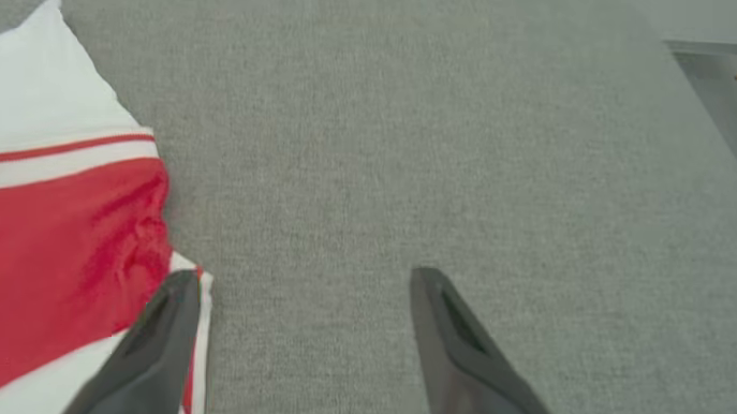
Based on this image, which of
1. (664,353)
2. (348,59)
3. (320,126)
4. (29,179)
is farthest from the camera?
(348,59)

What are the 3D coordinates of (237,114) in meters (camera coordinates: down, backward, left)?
(-0.045, -0.252, 0.063)

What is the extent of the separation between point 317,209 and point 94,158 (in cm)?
9.6

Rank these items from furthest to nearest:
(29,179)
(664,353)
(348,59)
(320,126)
(348,59)
(320,126)
(664,353)
(29,179)

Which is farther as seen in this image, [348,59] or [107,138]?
[348,59]

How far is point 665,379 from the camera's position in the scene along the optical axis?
0.717 ft

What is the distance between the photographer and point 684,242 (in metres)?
0.26

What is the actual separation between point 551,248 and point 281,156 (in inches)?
4.91

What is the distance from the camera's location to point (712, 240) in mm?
265

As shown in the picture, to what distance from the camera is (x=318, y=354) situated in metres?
0.19

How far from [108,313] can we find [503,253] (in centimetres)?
16.2

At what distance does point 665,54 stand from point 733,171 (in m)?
0.09

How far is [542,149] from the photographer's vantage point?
0.28 meters

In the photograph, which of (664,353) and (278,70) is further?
(278,70)

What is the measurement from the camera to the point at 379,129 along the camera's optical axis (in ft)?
0.86

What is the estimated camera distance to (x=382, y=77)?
28.3 cm

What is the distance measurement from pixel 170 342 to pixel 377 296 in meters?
0.14

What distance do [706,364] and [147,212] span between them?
23.1 cm

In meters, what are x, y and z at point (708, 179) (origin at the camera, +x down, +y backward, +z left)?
(-0.013, -0.289, -0.167)

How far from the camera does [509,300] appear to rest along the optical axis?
0.22 m

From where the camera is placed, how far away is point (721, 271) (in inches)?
10.06

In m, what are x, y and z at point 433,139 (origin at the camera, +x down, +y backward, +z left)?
(-0.032, -0.265, -0.030)

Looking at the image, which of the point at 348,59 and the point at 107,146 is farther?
the point at 348,59
